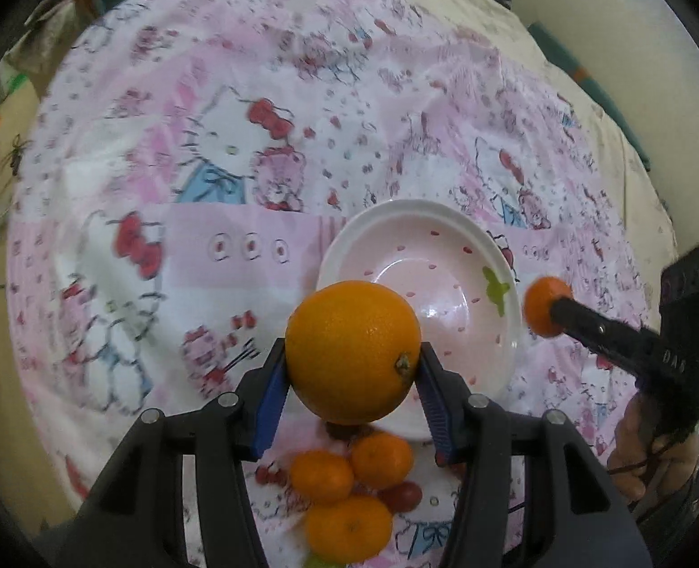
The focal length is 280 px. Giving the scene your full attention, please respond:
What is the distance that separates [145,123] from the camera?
0.156m

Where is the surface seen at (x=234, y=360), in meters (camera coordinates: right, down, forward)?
(-0.075, 0.050, 0.165)

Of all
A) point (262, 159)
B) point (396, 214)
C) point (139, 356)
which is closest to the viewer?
point (139, 356)

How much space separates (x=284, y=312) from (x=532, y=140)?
0.490 meters

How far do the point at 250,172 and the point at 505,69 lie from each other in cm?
69.7

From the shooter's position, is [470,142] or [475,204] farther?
[470,142]

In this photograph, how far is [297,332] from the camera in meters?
0.096

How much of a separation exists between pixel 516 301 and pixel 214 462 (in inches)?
10.78

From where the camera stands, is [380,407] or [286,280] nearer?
[380,407]

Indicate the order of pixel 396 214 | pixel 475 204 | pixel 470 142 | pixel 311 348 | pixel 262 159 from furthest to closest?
pixel 470 142, pixel 475 204, pixel 396 214, pixel 262 159, pixel 311 348

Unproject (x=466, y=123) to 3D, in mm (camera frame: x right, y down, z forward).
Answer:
(166, -227, 323)

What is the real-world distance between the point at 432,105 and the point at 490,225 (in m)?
0.164

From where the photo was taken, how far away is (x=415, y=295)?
0.236m

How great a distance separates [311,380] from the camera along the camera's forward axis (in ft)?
0.298

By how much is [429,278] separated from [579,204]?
16.51 inches

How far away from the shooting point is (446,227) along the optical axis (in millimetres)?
246

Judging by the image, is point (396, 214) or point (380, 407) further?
point (396, 214)

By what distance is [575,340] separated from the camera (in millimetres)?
290

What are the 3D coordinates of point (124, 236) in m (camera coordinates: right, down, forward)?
(-0.153, -0.031, 0.140)

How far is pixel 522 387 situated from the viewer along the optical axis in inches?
9.45

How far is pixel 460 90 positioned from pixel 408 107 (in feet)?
0.469

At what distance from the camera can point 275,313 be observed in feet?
0.597

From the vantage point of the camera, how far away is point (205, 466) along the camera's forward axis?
0.048 m
